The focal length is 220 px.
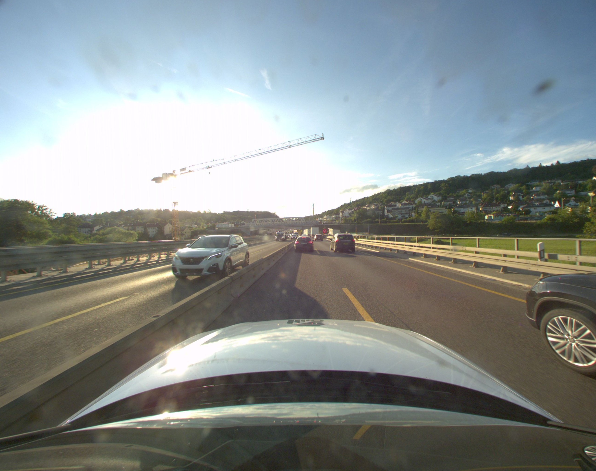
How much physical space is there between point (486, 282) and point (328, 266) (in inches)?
231

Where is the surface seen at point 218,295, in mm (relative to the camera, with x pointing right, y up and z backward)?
(-1533, -1149, -4388)

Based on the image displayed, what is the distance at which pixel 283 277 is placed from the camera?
8.16 metres

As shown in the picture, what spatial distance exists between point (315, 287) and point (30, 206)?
336 feet

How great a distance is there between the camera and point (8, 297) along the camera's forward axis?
241 inches

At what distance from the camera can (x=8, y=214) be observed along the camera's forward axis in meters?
61.7

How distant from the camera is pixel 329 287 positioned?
640cm

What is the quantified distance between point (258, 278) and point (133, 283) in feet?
13.8

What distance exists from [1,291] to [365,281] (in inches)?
425

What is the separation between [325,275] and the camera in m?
8.46

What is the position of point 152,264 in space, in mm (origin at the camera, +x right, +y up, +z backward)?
(-8070, -1604, -12694)

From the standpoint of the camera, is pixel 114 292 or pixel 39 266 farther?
pixel 39 266

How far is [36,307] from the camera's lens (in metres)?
5.15

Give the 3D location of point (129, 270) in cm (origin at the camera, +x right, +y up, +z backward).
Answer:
(-771, -159, -1047)

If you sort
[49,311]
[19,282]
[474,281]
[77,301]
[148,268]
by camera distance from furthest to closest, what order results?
[148,268] → [19,282] → [474,281] → [77,301] → [49,311]

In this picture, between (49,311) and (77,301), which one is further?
(77,301)

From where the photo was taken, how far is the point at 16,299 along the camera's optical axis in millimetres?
5781

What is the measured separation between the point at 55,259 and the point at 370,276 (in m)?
12.3

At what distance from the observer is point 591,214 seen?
98.2 feet

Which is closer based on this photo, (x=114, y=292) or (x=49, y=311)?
(x=49, y=311)

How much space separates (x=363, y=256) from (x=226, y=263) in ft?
33.5

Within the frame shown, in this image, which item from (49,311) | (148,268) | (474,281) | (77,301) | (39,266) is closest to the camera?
(49,311)

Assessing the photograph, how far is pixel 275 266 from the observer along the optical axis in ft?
36.5
